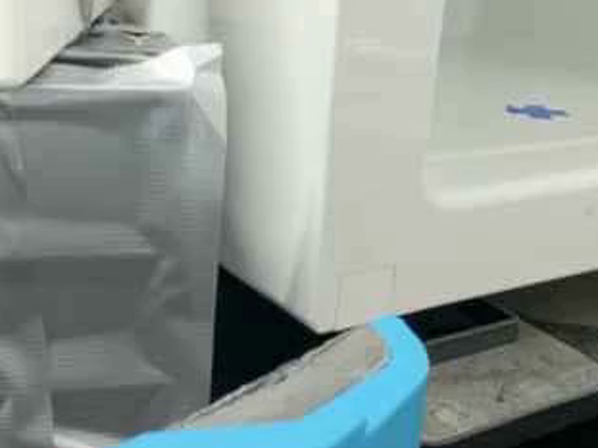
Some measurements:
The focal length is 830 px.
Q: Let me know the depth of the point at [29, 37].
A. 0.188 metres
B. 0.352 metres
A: A.
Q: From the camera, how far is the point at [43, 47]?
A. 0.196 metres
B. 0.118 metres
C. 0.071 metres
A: A.
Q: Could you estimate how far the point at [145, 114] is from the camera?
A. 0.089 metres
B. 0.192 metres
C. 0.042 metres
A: B.
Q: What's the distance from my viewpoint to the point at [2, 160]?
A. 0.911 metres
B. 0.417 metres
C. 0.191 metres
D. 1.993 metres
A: C.
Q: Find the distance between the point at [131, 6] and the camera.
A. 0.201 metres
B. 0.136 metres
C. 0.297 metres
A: C.
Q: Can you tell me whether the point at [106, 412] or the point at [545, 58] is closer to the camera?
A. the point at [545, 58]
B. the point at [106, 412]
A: B.
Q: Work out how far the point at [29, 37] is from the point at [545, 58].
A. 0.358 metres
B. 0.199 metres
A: A.
